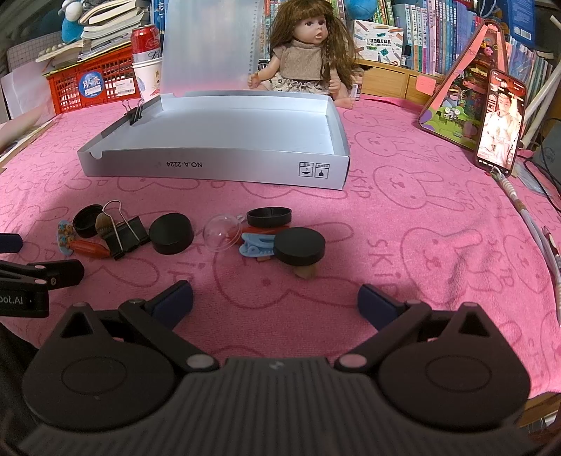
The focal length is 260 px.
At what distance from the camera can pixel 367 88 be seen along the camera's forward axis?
0.516 metres

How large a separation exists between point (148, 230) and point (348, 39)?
502mm

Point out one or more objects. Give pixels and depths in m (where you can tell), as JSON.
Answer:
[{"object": "shallow grey box", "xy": [217, 168], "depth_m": 0.235}, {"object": "black cap", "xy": [172, 233], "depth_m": 0.178}, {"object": "black binder clip", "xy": [123, 232], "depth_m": 0.172}, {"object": "black-topped cork", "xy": [299, 251], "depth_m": 0.157}, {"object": "phone", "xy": [501, 119]}, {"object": "clear dome", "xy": [223, 232]}]

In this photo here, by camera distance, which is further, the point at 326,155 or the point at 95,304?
the point at 326,155

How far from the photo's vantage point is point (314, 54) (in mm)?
429

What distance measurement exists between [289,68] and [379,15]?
0.291m

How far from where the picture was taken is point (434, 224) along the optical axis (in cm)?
21.2

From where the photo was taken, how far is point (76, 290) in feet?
0.476

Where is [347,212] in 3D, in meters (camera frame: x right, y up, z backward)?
(0.060, 0.009, -0.218)

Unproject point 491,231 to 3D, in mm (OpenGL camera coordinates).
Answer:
(223, -9, -205)

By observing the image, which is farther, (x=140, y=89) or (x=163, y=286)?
(x=140, y=89)

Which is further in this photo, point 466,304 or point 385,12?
point 385,12

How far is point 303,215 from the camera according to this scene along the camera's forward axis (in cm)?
21.3

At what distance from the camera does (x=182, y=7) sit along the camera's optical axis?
0.406 meters

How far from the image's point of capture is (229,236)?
0.183 metres

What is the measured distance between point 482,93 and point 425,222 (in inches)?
12.42

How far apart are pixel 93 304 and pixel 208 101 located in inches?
14.48

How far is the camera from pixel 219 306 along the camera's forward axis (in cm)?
15.0
